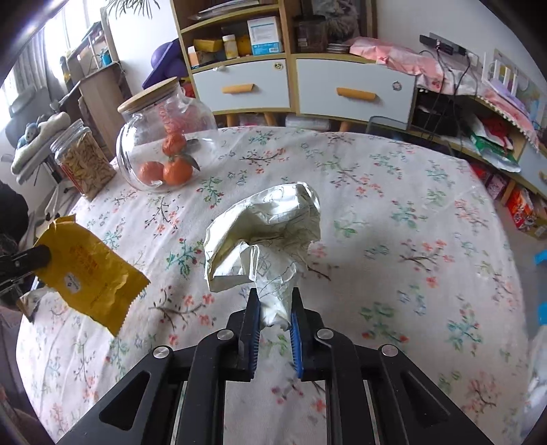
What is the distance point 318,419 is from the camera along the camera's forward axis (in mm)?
98

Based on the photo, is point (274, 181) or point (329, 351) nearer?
point (329, 351)

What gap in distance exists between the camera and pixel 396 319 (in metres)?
0.13

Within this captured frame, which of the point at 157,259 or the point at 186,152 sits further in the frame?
the point at 186,152

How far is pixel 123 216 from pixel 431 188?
39.2 centimetres

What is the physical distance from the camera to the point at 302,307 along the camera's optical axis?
9.5cm

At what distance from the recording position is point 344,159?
235 millimetres

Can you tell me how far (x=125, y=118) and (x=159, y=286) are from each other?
19.6cm

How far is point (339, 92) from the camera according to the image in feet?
1.62

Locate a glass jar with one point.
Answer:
(157,147)

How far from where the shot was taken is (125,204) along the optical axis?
23.8cm

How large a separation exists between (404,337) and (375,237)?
0.09m

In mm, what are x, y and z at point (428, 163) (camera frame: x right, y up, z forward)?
(216, 108, 223)

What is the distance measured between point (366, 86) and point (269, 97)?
12.62 inches

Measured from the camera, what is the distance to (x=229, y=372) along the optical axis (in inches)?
2.51

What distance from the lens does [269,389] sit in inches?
4.49

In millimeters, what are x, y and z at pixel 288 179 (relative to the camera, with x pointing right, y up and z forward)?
(15, 67, 223)

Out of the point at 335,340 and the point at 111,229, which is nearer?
the point at 335,340

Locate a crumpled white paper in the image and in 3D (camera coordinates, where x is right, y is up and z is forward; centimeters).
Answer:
[263,236], at (-0.6, 0.3, 12.0)
